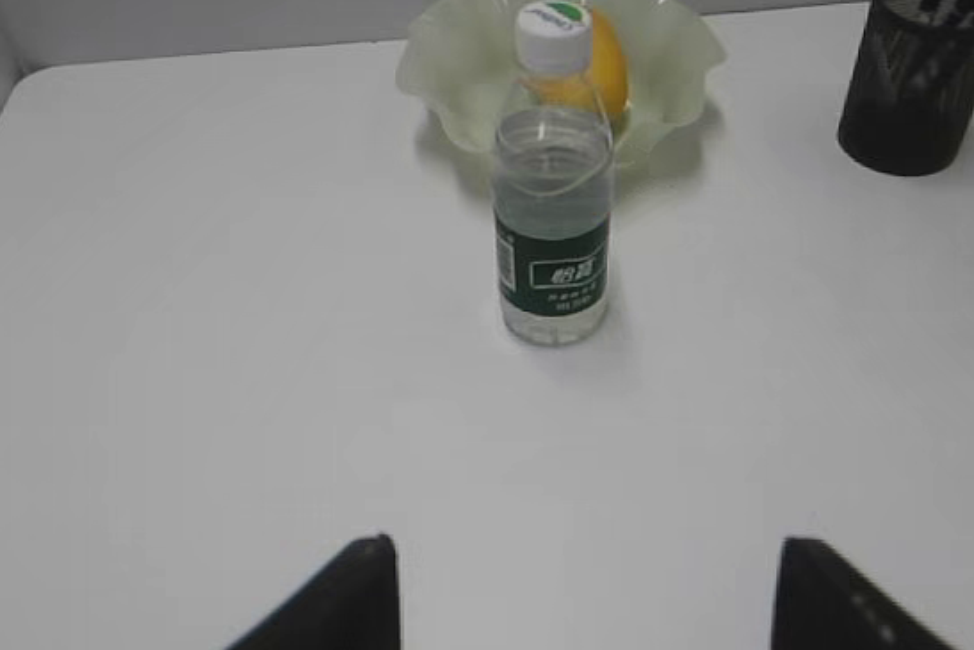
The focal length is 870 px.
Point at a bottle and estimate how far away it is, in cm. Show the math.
Pixel: (554, 134)
Edges: (494, 172), (611, 172)
Size in pixels = 611 − 494 = 117 px
True size ≈ 5.4 cm
Distance from the camera = focal length × true size / size in pixels = 870 × 5.4 / 117 = 40.2 cm
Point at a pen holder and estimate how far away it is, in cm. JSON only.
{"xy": [926, 50], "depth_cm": 50.3}
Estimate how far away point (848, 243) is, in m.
0.523
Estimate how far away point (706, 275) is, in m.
0.506
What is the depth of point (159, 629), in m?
0.366
